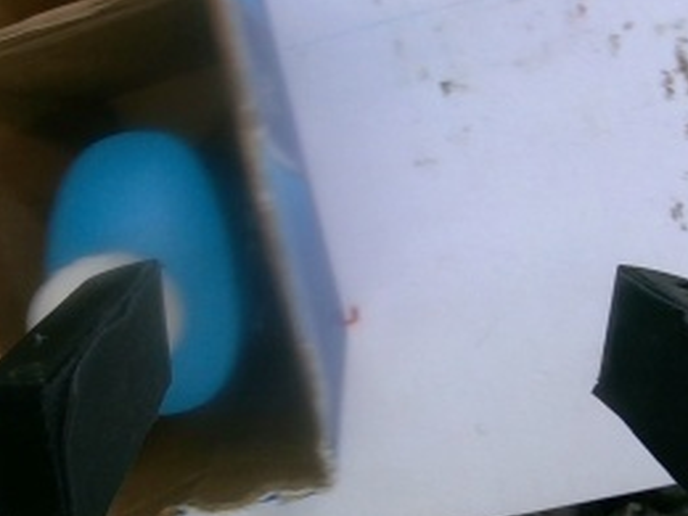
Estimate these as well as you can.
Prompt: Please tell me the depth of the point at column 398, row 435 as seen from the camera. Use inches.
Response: Its depth is about 13.5 inches.

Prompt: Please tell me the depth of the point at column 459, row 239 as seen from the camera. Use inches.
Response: Its depth is about 12.7 inches.

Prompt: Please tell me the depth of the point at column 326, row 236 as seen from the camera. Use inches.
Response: Its depth is about 12.6 inches.

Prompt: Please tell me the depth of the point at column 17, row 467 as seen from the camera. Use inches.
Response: Its depth is about 2.5 inches.

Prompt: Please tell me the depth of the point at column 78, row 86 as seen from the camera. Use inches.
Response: Its depth is about 9.2 inches.

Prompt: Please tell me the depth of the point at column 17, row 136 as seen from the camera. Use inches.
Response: Its depth is about 8.1 inches.

